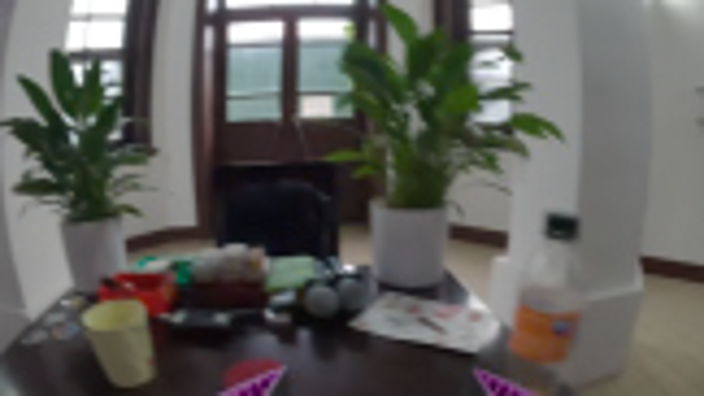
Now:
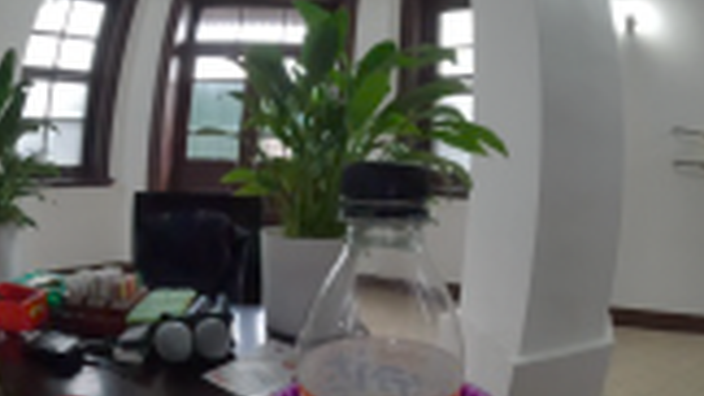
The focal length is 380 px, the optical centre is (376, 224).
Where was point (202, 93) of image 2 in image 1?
[238, 58]
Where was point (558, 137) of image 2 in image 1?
[596, 107]
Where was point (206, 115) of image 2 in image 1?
[244, 78]
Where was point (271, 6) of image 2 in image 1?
out of view
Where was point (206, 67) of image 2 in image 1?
[240, 32]
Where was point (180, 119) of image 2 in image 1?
[218, 85]
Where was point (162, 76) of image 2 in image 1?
[198, 46]
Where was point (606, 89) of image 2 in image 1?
[636, 63]
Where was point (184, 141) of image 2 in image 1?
[224, 106]
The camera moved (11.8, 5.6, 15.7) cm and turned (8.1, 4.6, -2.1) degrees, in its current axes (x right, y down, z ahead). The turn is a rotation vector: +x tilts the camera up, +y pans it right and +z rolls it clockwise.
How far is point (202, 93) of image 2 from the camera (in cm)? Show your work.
Match in image 1: (238, 58)
Lens distortion: too large to triangulate
Depth by eye ~ 336.8 cm
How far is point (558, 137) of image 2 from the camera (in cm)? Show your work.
Match in image 1: (596, 107)
Lens distortion: too large to triangulate
Depth by eye ~ 104.0 cm
